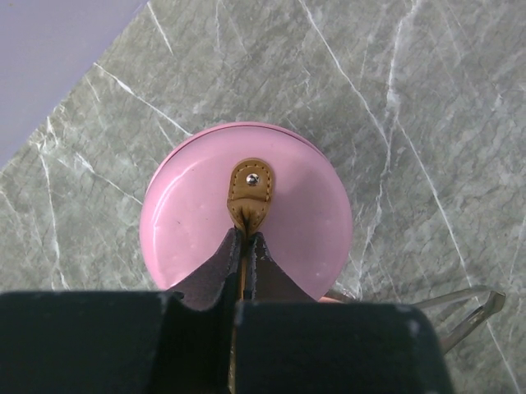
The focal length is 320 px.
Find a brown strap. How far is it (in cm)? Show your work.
Position in the image: (249, 200)
Opposite edges: (229, 194), (270, 200)
Apparent size = √((270 − 229)² + (200 − 194)²) = 41 px
Real size ≈ 1.9 cm
Depth = focal length × real size / apparent size = 320 × 1.9 / 41 = 14.8 cm
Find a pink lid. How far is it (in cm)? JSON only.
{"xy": [185, 219], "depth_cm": 15.3}
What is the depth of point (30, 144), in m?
0.38
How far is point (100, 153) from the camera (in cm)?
37.2
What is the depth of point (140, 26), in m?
0.36
